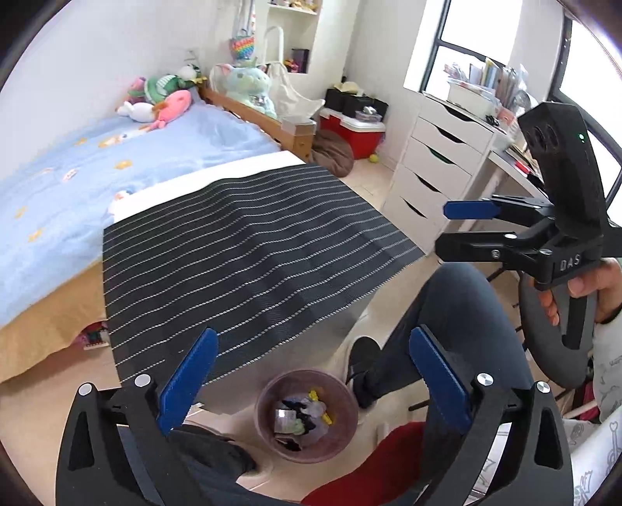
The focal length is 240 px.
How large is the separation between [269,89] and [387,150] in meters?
0.953

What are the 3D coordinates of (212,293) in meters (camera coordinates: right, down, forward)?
(-0.111, 0.033, 0.245)

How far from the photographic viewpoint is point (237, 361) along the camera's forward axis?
20.4 cm

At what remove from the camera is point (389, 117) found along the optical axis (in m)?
1.452

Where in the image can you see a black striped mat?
[253,249]

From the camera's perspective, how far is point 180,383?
71 mm

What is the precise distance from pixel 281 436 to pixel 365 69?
84.22 inches

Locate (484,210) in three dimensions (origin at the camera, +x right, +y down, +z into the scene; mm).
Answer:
(164, -52, 184)

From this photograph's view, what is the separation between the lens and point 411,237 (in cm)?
112.0

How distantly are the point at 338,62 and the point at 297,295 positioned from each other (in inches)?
71.79

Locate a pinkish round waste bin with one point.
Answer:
[262, 405]

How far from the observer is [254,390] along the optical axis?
457 millimetres

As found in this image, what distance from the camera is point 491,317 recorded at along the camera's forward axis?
25.1cm

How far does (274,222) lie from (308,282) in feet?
0.362

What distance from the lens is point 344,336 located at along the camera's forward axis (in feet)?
1.930

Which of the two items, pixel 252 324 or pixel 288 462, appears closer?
pixel 252 324

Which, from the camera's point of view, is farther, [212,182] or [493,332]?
[212,182]

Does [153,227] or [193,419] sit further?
[193,419]

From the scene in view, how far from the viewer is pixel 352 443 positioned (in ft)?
1.744
